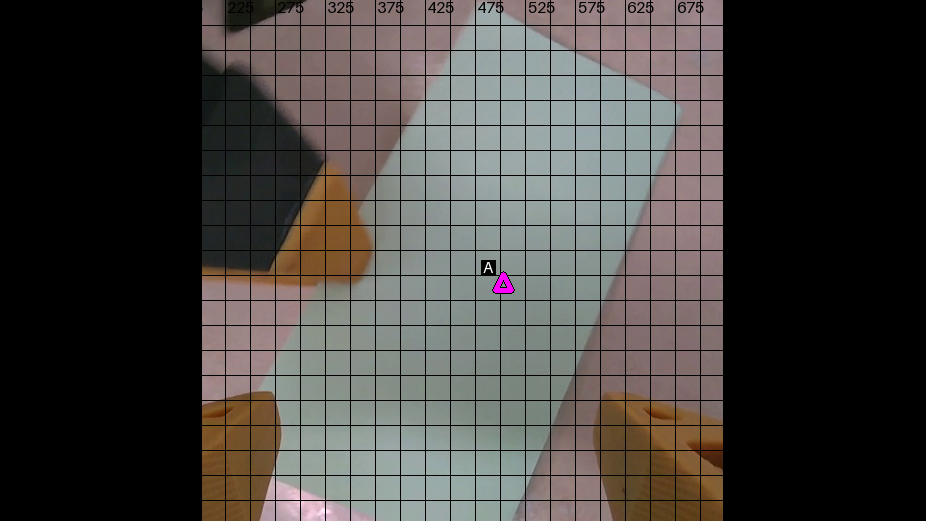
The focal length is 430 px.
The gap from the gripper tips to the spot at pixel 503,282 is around 96mm.
